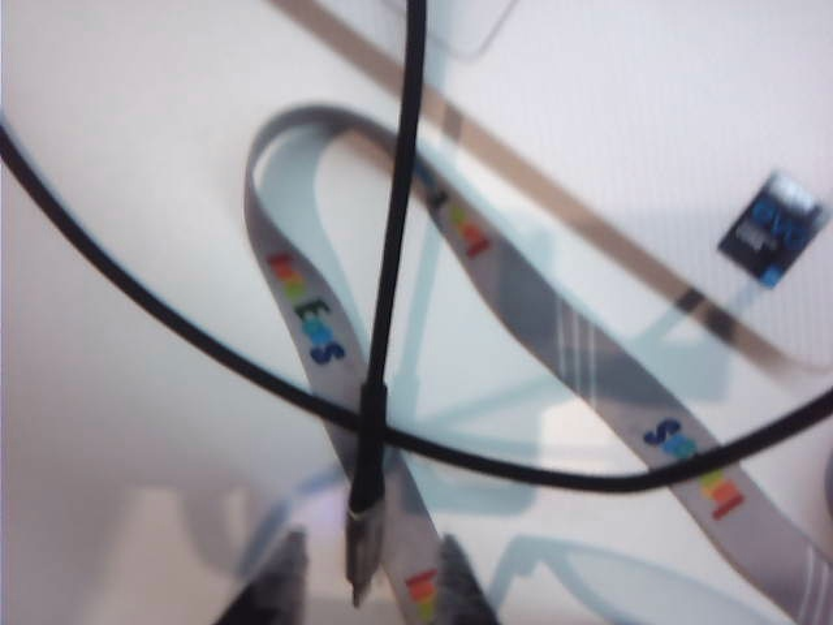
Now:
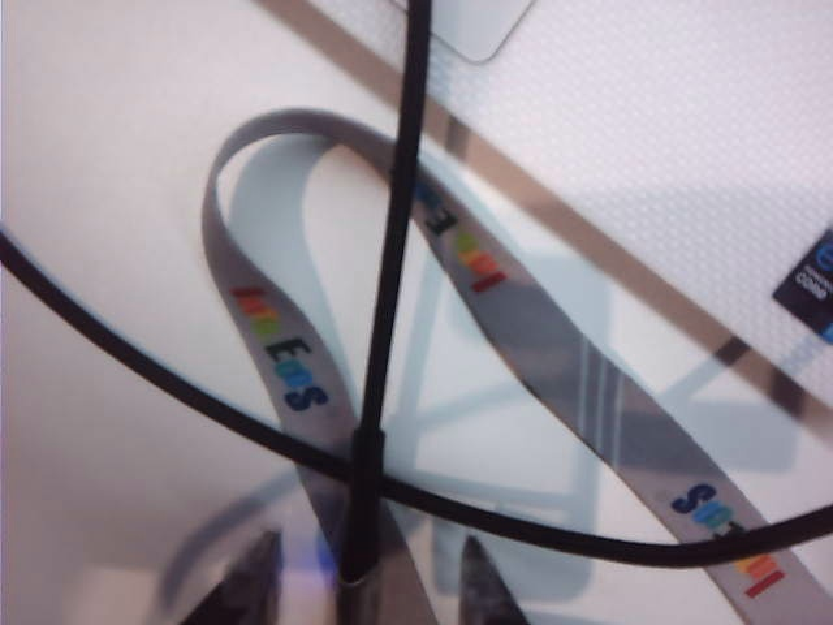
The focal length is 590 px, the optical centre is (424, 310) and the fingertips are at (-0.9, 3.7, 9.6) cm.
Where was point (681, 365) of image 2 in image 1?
[647, 314]
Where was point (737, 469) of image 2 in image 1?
[697, 405]
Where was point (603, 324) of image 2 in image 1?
[575, 281]
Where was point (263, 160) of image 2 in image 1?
[290, 146]
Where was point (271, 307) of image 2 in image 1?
[298, 272]
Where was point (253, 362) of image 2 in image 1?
[283, 321]
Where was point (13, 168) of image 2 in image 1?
[76, 154]
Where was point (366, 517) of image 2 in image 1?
[371, 460]
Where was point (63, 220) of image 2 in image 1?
[121, 201]
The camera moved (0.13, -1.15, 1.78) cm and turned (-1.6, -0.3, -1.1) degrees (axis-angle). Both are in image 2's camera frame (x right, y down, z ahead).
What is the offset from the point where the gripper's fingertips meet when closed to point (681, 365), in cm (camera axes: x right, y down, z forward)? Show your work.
Match in image 1: (647, 314)
Lens distortion: small
Without the rotation = (647, 314) rotated by (1.6, 0.3, 1.1) degrees = (651, 302)
Parallax in y = 302 - 365 = -63 px
Pixels from centre = 302 - 310 = -8 px
Depth = (focal length * move down - pixels from centre * move ahead) / parallax = (590 * (-1.15) - (-8) * 1.78) / (-63) = (-678.5 - (-14.24)) / (-63) = -664.26 / (-63) = 10.5 cm
Right of the camera = (x - centre x) * depth / focal length = (681 - 424) * 10.5 / 590 = 4.6 cm
Down from the camera = (y - centre y) * depth / focal length = (365 - 310) * 10.5 / 590 = 1.0 cm
From the fingertips = (right, down, depth) - fingertips = (4.6, 1.0, 10.5) - (-0.9, 3.7, 9.6) = (5.5, -2.7, 0.9) cm
Would the fingertips close on that exact spot? no
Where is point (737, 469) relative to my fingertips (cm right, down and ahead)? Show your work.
Match in image 1: (697, 405)
Lens distortion: small
Without the rotation = (697, 405) rotated by (1.6, 0.3, 1.1) degrees = (698, 394)
Parallax in y = 394 - 469 = -75 px
Pixels from centre = 394 - 310 = 84 px
Depth = (focal length * move down - pixels from centre * move ahead) / parallax = (590 * (-1.15) - 84 * 1.78) / (-75) = (-678.5 - 149.52) / (-75) = -828.02 / (-75) = 11.0 cm
Right of the camera = (x - centre x) * depth / focal length = (737 - 424) * 11.0 / 590 = 5.8 cm
Down from the camera = (y - centre y) * depth / focal length = (469 - 310) * 11.0 / 590 = 3.0 cm
From the fingertips = (right, down, depth) - fingertips = (5.8, 3.0, 11.0) - (-0.9, 3.7, 9.6) = (6.7, -0.7, 1.4) cm
Would the fingertips close on that exact spot? no
